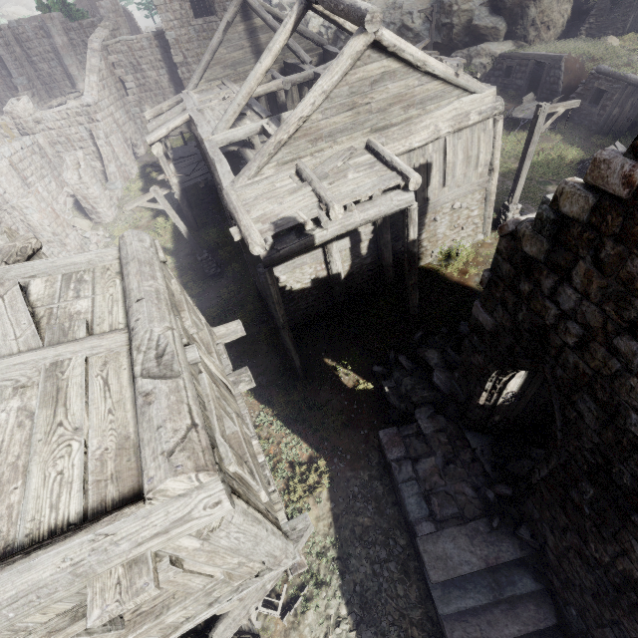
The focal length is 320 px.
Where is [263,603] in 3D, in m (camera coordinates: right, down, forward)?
(-1.40, 7.20, 8.07)

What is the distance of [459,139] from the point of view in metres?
10.7

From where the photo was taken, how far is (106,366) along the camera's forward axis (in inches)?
140

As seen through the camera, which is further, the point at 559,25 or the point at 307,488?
the point at 559,25

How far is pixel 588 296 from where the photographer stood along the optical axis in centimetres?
421

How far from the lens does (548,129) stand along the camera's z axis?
64.0 feet

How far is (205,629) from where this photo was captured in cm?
572

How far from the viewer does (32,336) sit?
380 centimetres

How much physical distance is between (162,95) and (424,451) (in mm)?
31817

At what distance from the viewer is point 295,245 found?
8.21 meters

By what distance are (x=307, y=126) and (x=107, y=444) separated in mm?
8756

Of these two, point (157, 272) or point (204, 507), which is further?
point (157, 272)

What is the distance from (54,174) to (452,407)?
1215 inches

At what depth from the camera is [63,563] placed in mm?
2143

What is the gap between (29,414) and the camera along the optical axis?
3.14 metres

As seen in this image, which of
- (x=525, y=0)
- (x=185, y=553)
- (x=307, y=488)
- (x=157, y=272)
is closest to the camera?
(x=185, y=553)

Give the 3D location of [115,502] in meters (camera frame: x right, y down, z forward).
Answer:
(-1.65, 1.49, 2.58)

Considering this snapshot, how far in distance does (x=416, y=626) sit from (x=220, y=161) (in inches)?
527

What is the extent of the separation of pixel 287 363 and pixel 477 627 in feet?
28.4

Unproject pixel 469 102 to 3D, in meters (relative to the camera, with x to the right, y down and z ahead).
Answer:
(4.71, -6.80, 10.01)

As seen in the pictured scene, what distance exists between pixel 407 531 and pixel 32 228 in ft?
72.5

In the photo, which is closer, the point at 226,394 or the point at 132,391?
the point at 132,391

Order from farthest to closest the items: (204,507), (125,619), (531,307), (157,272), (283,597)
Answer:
(283,597), (531,307), (157,272), (125,619), (204,507)
